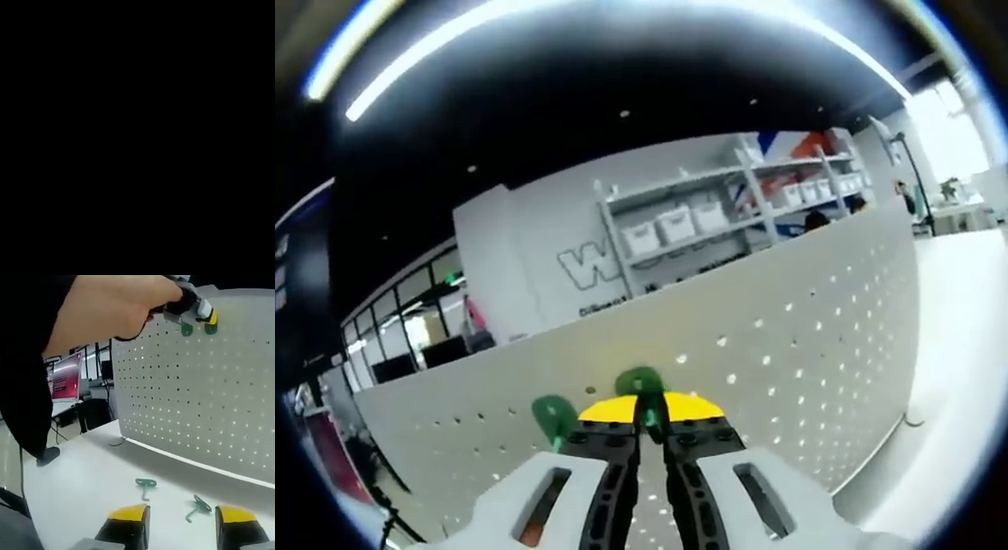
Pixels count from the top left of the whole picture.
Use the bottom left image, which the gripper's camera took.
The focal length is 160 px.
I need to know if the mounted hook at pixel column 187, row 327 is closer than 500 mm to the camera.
Yes.

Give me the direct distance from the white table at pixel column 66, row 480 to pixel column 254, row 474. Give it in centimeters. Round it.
Best guess: 44 cm.

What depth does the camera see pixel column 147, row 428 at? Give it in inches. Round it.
About 17 in from the camera.

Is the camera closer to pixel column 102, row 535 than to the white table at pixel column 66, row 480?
Yes.

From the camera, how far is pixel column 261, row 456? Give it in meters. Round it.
The camera is 0.22 m from pixel column 261, row 456.

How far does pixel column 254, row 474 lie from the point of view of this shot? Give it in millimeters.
Pixel column 254, row 474 sits about 235 mm away.

